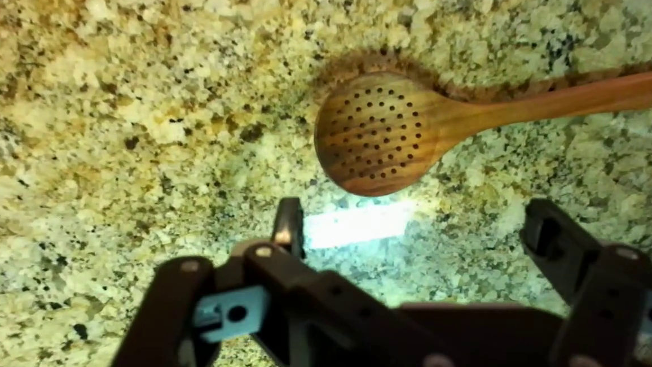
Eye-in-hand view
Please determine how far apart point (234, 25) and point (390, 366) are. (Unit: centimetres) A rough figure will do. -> 23 cm
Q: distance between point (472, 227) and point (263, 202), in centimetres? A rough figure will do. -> 16 cm
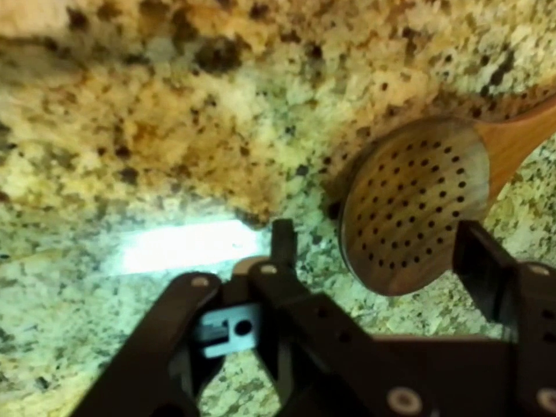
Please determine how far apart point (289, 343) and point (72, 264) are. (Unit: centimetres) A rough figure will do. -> 9 cm
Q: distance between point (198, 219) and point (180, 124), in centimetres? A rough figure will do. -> 4 cm
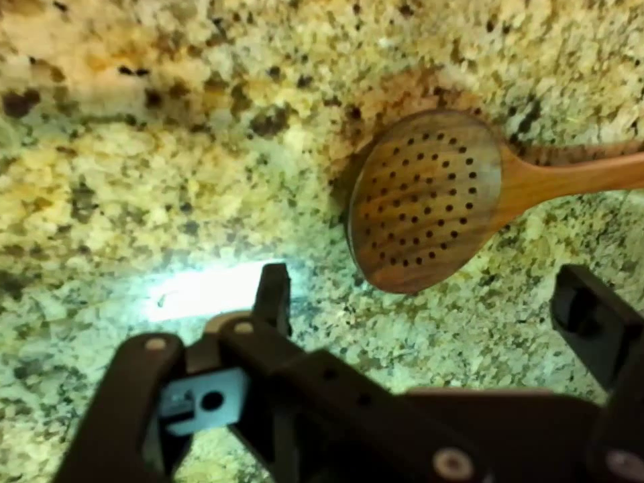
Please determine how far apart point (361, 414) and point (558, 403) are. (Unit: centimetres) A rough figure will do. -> 4 cm
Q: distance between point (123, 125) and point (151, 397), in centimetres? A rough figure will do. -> 10 cm
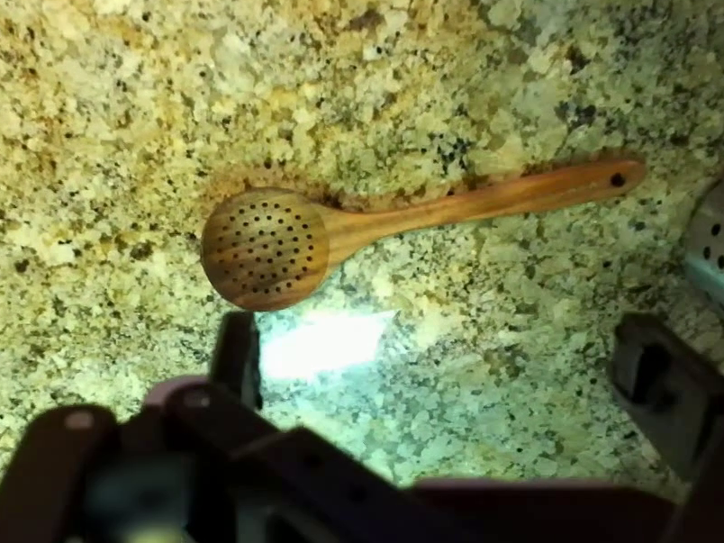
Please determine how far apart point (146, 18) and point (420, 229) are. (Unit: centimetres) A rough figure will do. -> 21 cm
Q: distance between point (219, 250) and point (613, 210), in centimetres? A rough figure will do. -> 26 cm
